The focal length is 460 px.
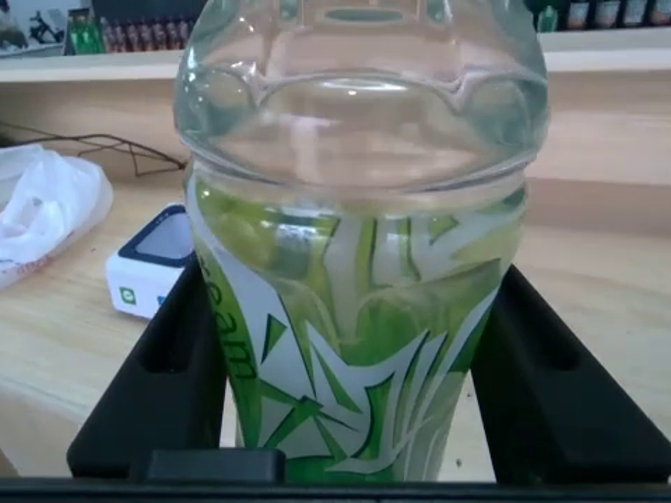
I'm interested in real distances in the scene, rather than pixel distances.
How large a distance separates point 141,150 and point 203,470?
84.8 centimetres

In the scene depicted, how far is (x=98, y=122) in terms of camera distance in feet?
2.737

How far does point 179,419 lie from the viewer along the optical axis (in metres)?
0.071

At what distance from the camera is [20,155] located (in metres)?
0.624

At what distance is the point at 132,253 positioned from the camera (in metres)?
0.404

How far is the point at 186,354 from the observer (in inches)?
3.38

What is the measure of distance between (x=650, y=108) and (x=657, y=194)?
0.313 ft

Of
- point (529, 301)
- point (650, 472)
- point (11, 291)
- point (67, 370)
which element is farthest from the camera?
point (11, 291)

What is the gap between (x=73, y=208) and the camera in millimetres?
525

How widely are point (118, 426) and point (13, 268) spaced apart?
525mm

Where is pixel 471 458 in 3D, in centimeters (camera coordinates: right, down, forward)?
(8.5, 13.0, 28.9)

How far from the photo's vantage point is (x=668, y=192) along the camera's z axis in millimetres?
529

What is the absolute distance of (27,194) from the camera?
22.20 inches

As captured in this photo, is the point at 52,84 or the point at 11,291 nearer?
the point at 11,291

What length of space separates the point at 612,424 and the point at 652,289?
0.400 meters

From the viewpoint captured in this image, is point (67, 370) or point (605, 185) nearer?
point (67, 370)

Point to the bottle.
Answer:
(354, 280)

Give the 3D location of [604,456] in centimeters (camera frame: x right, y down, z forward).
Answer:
(3.8, 2.9, 6.6)
